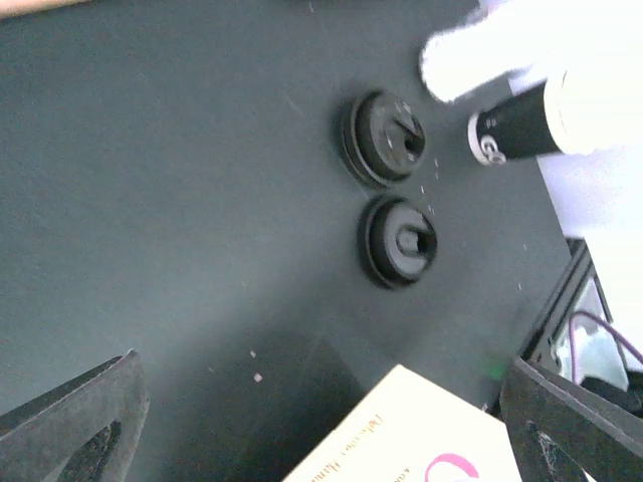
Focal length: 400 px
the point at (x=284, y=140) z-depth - 30.9 centimeters
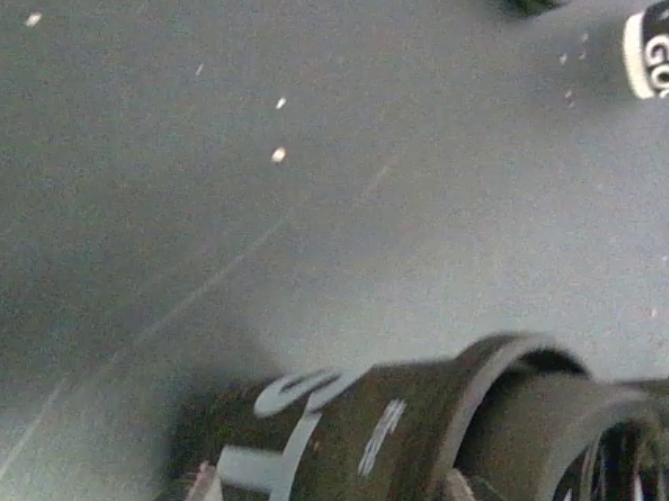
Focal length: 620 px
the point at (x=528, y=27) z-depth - 34.4 centimeters
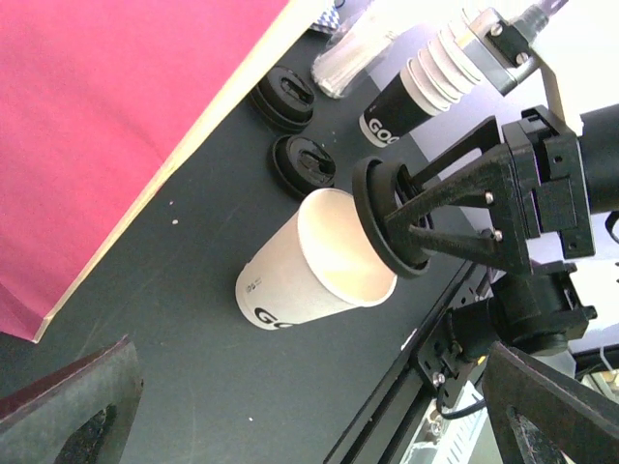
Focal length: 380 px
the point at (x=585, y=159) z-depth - 19.0 centimeters
